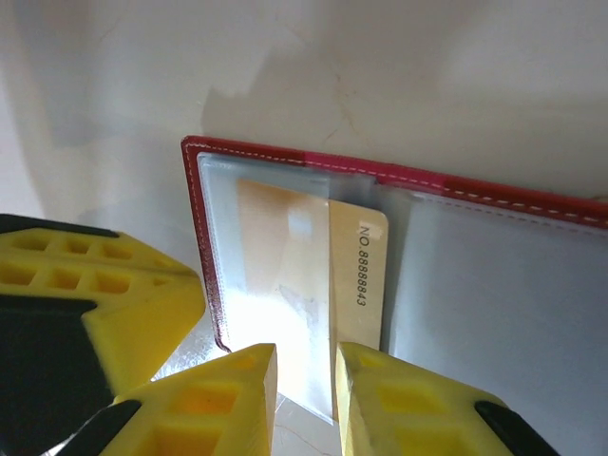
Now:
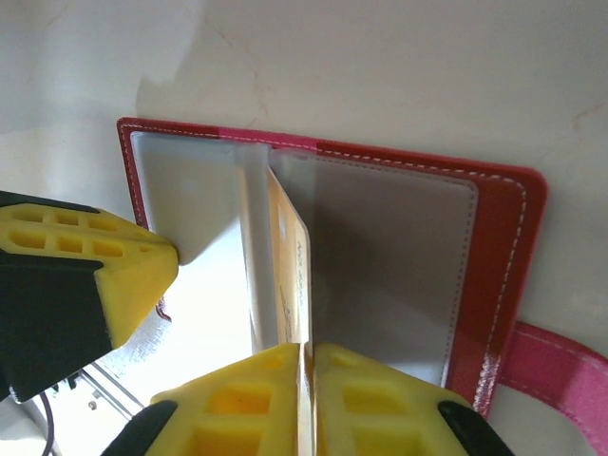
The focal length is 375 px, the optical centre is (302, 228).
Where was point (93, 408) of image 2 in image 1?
hidden
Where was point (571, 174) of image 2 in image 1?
out of view
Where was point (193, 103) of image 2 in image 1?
[273, 120]
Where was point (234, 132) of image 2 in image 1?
[326, 156]
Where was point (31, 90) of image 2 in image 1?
[86, 108]
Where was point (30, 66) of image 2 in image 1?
[86, 83]
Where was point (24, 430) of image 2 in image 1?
hidden
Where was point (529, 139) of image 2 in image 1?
out of view
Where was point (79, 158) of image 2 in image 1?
[135, 178]
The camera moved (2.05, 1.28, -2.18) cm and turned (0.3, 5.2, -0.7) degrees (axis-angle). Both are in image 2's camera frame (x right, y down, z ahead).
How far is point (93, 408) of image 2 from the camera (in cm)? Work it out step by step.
Same point in image 1: hidden, so can't triangulate
Depth by eye ≈ 37.2 cm
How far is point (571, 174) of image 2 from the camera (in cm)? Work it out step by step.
Same point in image 1: out of view, so can't triangulate
Depth by eye ≈ 7.7 cm
